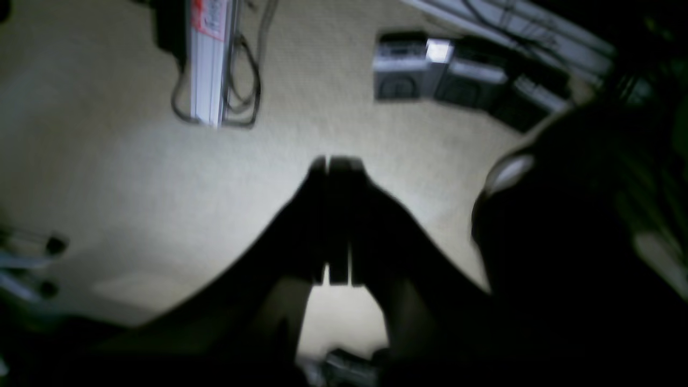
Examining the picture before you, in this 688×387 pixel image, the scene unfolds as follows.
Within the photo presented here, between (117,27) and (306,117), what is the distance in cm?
42.2

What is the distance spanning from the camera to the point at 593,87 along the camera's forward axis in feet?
1.77

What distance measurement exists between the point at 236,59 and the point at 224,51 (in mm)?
63

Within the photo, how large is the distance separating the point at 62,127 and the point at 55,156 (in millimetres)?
127

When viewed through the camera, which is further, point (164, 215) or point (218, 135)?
point (164, 215)

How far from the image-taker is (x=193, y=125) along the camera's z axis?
73.0cm

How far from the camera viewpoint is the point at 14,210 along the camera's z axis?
981 millimetres

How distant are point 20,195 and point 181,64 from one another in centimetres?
82.1

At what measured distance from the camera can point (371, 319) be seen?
1054mm

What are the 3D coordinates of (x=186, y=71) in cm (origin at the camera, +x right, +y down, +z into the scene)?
(-34.8, -26.8, 64.4)

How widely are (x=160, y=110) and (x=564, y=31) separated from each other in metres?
0.83

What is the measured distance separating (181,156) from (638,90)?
0.98 metres

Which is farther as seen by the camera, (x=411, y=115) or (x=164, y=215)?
(x=164, y=215)

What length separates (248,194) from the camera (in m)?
0.85

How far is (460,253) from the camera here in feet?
3.01

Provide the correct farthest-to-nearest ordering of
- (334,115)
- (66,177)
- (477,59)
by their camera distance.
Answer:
1. (66,177)
2. (334,115)
3. (477,59)

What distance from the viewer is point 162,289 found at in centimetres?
121.7

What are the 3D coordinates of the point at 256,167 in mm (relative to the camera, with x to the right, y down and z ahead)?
(-238, -70, 790)

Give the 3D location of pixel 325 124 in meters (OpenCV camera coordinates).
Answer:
(-0.044, -0.161, 0.687)

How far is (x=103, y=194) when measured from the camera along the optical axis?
2.991 ft

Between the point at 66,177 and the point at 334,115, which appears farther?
the point at 66,177

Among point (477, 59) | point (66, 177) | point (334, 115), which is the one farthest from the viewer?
point (66, 177)

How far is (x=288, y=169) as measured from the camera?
2.560 ft
